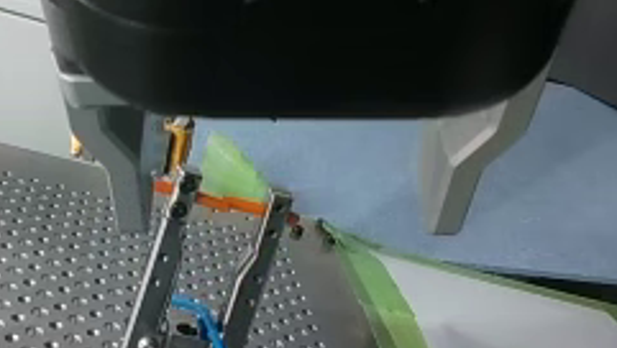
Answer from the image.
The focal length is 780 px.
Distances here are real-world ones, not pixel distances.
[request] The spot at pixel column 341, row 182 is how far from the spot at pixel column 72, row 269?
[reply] 38.8 cm
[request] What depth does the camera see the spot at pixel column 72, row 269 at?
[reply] 47.0 cm
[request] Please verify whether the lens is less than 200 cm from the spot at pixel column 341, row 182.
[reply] Yes
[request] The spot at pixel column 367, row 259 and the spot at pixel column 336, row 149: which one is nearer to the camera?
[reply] The spot at pixel column 367, row 259
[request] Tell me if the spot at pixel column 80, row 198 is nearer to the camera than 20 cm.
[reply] No
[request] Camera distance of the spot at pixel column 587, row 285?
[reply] 80.9 cm
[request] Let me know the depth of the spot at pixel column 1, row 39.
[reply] 106.2 cm
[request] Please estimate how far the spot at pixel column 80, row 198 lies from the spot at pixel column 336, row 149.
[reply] 34.7 cm
